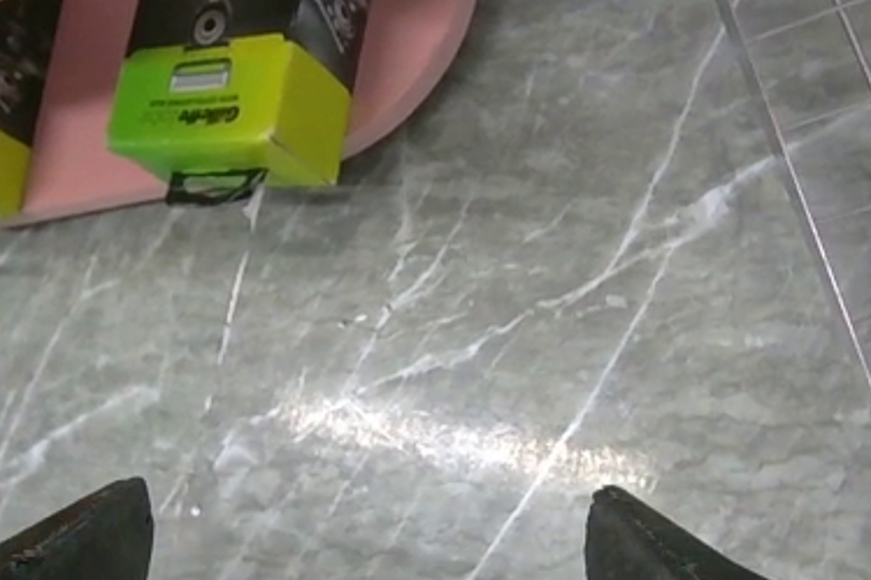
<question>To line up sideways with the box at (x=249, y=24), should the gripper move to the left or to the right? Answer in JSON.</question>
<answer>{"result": "left"}</answer>
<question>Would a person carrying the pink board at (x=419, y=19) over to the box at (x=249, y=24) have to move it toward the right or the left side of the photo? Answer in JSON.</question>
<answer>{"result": "left"}</answer>
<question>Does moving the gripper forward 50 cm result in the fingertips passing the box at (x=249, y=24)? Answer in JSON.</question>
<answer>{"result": true}</answer>
